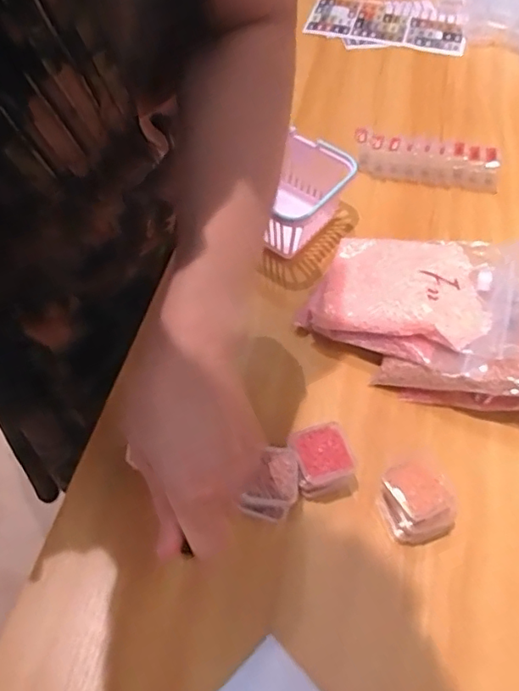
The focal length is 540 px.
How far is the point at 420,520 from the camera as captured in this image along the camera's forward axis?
44.1 cm

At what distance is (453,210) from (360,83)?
308mm

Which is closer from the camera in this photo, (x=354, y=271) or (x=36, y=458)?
(x=354, y=271)

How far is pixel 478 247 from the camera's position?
554 mm

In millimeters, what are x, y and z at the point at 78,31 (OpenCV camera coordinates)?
(-76, -132, 214)

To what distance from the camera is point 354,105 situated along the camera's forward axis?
0.831m

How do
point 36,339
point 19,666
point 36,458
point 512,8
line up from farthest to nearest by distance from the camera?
point 512,8 > point 36,458 > point 36,339 > point 19,666

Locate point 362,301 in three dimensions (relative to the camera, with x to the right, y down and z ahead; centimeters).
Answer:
(10.0, -4.5, 53.5)

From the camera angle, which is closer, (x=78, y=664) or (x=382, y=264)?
(x=78, y=664)

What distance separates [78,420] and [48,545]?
0.196m

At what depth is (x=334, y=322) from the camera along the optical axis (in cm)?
54.3

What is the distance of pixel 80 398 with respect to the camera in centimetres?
60.4

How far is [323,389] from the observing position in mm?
546

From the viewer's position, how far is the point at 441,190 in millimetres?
701

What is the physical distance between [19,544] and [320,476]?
3.349 feet

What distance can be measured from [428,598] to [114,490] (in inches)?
10.83

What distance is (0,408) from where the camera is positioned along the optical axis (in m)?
0.560

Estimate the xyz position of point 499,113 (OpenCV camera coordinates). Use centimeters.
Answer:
(34.3, -33.5, 78.2)

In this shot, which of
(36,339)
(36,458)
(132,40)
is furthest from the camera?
(36,458)

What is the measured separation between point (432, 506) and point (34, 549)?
1060mm

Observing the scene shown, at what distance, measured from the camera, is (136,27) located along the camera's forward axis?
247 millimetres

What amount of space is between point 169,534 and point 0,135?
0.218 meters
